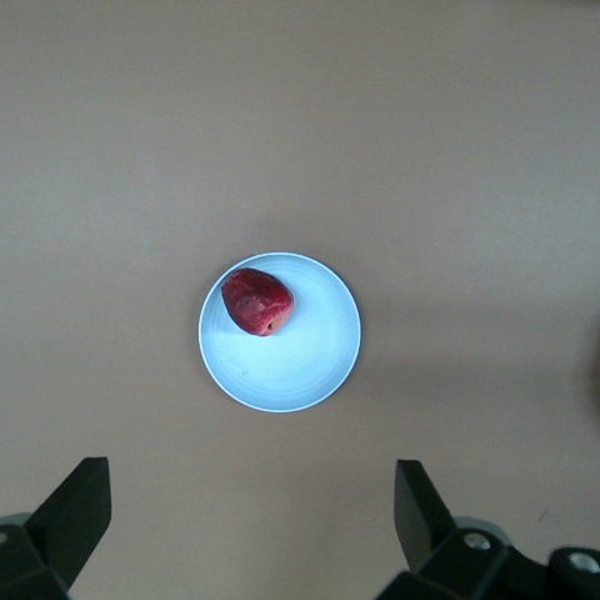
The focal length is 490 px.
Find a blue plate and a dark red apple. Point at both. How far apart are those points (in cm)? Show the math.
Blue plate: at (285, 371), depth ≈ 62.2 cm
Dark red apple: at (258, 300), depth ≈ 54.6 cm
Difference in the image plane ≈ 9.6 cm
Depth difference = 62.2 - 54.6 = 7.6 cm
Straight-line distance = √(difference in the image plane² + depth difference²) = √(9.6² + 7.6²) = 12.2 cm
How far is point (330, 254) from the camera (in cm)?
61.1
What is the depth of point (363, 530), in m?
0.652
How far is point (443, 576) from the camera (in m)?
0.090
